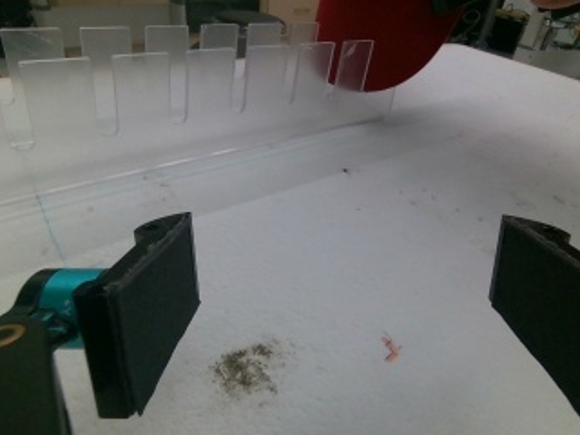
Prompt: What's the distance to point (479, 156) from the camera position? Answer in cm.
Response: about 30.3 cm

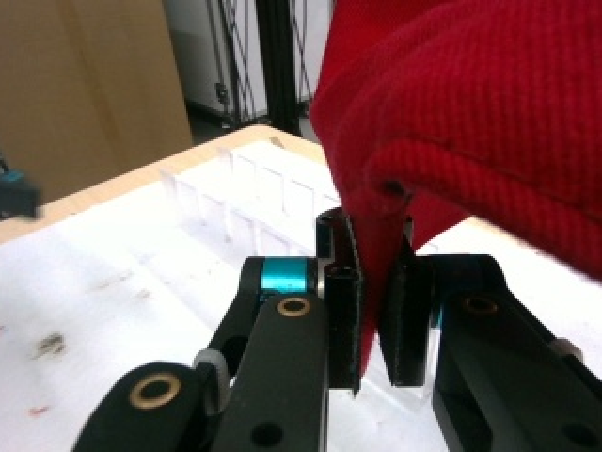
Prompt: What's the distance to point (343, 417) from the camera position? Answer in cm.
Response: about 24.4 cm

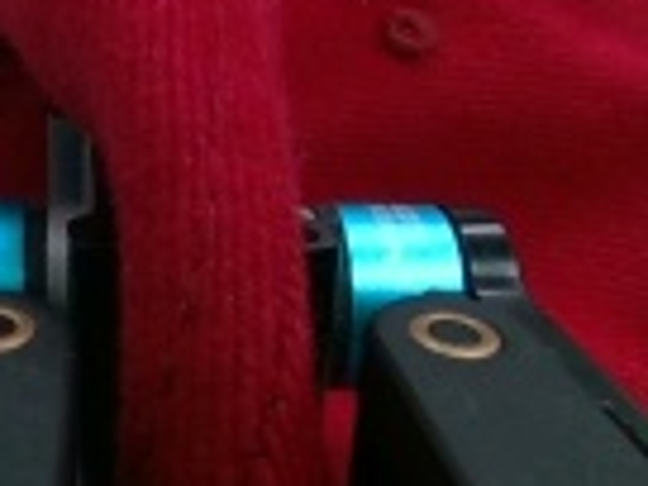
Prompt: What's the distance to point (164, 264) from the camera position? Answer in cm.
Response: about 7.6 cm

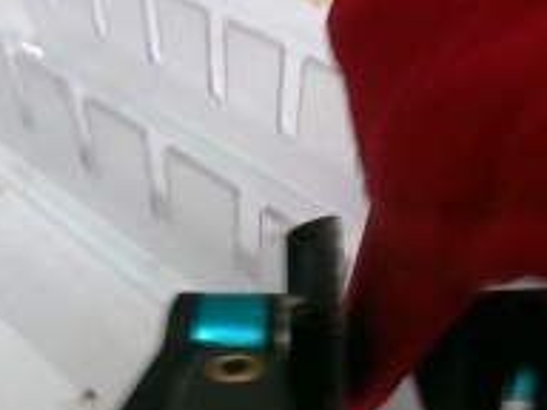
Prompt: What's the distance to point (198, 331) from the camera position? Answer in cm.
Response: about 8.5 cm

